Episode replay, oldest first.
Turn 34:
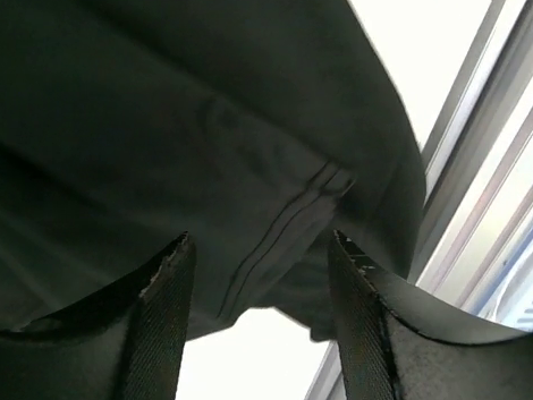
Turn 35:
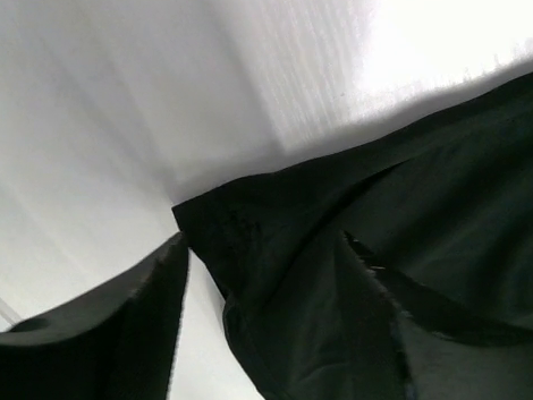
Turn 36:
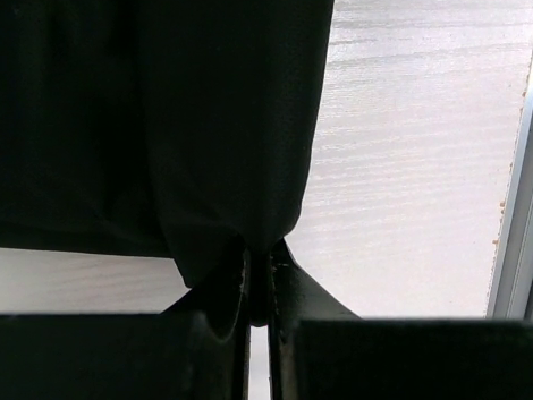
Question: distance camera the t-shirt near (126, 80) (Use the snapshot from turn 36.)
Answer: About 13.9 centimetres

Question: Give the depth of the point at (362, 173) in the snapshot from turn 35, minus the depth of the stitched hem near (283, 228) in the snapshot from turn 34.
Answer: -5.8 centimetres

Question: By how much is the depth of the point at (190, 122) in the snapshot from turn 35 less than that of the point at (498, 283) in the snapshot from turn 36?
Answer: 8.2 centimetres

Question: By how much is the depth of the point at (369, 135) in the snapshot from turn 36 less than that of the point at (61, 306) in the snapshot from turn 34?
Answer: 4.9 centimetres

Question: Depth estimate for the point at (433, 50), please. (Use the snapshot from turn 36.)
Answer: About 15.9 centimetres

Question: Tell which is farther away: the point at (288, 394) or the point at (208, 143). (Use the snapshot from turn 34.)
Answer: The point at (288, 394)

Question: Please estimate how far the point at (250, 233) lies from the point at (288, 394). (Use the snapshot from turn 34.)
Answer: About 19.3 centimetres

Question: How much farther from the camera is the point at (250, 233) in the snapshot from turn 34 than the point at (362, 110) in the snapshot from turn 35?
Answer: 7.1 centimetres

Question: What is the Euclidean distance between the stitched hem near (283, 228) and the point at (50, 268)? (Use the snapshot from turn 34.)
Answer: About 11.0 centimetres

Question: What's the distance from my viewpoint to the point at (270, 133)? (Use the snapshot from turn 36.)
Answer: About 13.4 centimetres

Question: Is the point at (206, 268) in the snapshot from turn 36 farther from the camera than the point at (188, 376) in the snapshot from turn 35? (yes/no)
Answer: No

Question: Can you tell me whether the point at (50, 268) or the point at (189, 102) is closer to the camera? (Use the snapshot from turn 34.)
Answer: The point at (189, 102)

